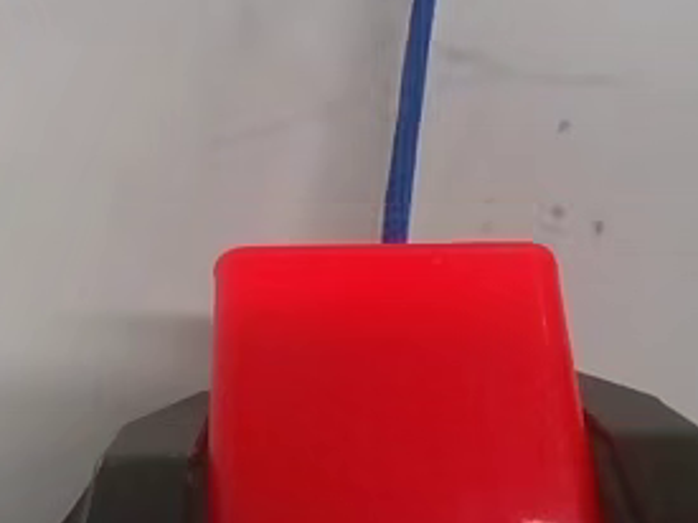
- the red block seen at (397, 455) z-depth (cm): 7.5
- distance from camera to pixel (585, 90) (cm): 12.4
- pixel (201, 407) camera distance (cm): 8.7
- measured distance pixel (316, 453) to the red block seen at (397, 455) (cm): 0.6
- nearest to cam (pixel (316, 453)|pixel (54, 204)): pixel (316, 453)
- pixel (201, 407) to pixel (610, 57) dist (cm): 7.0
- pixel (491, 118) depth (from camera) (cm): 12.2
